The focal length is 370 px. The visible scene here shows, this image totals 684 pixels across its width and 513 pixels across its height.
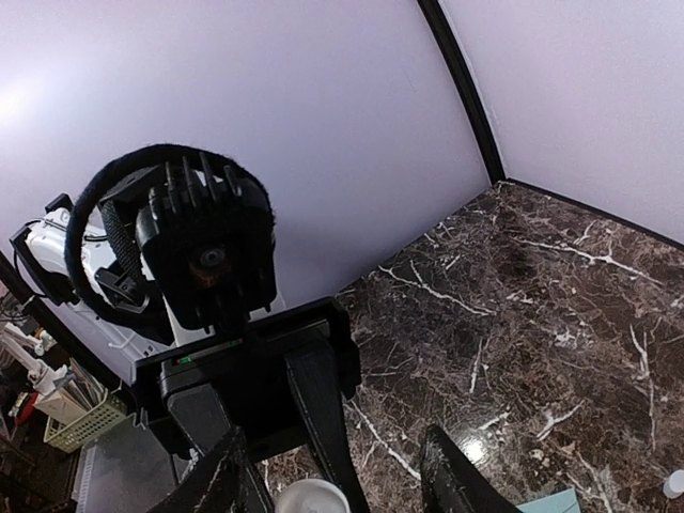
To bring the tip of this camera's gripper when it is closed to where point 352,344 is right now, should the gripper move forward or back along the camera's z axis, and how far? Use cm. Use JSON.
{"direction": "forward", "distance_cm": 8.0}

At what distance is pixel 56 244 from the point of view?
0.297m

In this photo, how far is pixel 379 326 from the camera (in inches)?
23.65

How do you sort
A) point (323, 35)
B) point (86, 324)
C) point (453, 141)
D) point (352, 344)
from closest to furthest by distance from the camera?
1. point (352, 344)
2. point (323, 35)
3. point (86, 324)
4. point (453, 141)

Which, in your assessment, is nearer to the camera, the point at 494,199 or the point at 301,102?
the point at 301,102

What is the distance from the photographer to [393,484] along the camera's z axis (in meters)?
0.370

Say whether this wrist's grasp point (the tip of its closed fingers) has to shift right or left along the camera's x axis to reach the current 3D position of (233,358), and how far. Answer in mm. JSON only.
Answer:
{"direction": "left", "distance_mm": 39}

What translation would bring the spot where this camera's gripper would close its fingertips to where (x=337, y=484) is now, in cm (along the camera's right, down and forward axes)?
(0.1, 2.4, 1.3)

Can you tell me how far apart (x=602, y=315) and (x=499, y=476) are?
9.77 inches

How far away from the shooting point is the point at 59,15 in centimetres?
41.9

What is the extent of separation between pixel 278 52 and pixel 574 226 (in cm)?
60.1

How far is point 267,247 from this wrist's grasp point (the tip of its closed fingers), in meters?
0.060

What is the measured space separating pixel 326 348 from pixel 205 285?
5.6cm

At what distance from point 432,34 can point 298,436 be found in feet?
2.521

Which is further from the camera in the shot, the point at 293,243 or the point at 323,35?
the point at 293,243

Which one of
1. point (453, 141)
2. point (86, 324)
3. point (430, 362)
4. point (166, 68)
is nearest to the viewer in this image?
point (430, 362)

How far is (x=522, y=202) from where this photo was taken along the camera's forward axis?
0.659m

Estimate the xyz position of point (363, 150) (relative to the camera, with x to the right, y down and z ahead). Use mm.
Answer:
(63, -210, 698)

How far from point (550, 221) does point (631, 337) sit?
0.939 feet

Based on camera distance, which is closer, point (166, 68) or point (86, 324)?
point (166, 68)

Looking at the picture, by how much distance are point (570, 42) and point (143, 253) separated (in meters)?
0.607

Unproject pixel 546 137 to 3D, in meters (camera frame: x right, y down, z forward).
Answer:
(0.406, -0.227, 0.587)

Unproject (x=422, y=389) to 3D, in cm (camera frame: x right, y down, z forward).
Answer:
(12.2, 17.8, 46.2)

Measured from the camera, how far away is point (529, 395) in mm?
372

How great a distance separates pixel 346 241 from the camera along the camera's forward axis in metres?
0.754

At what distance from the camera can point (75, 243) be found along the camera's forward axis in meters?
0.099

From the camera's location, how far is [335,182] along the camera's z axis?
70.3cm
